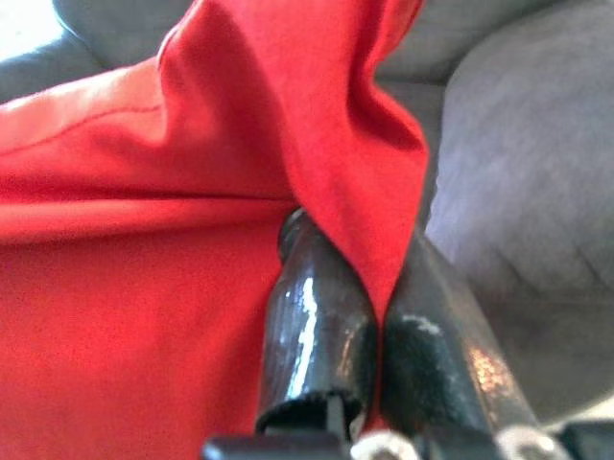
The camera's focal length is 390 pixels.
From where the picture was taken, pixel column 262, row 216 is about 9.4 centimeters away.
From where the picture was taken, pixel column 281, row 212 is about 9.3 centimeters away.
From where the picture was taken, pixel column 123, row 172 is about 8.7 centimeters away.
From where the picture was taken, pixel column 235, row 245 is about 9.7 centimeters away.
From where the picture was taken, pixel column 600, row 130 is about 32.4 centimeters away.
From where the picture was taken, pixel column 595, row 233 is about 29.8 centimeters away.
